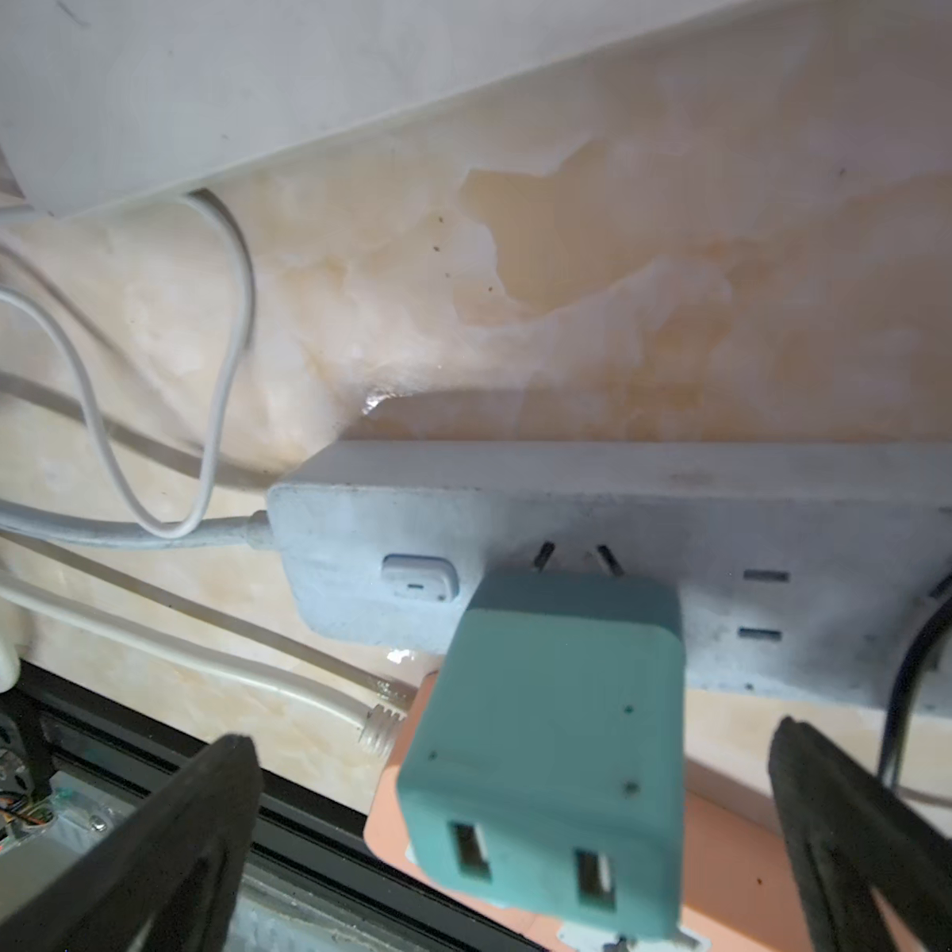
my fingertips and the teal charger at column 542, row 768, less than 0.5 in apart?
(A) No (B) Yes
A
